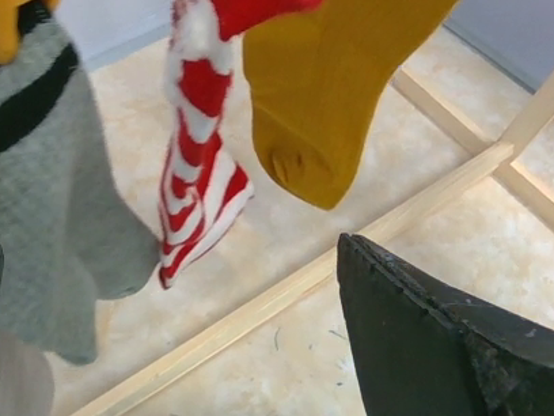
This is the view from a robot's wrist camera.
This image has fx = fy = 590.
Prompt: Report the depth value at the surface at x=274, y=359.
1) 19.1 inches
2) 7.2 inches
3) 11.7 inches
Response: 1

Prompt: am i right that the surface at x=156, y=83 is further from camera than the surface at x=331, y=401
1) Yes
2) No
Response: 1

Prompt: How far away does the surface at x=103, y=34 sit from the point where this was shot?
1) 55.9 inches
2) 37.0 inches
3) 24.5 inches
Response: 3

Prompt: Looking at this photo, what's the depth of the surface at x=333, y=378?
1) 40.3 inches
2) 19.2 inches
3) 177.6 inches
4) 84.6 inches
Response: 2

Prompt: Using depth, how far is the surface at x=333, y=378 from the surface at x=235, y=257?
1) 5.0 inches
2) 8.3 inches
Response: 1

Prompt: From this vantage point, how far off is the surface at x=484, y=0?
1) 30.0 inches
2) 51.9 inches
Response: 1

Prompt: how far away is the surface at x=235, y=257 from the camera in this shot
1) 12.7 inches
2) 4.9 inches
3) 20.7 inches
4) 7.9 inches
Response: 3

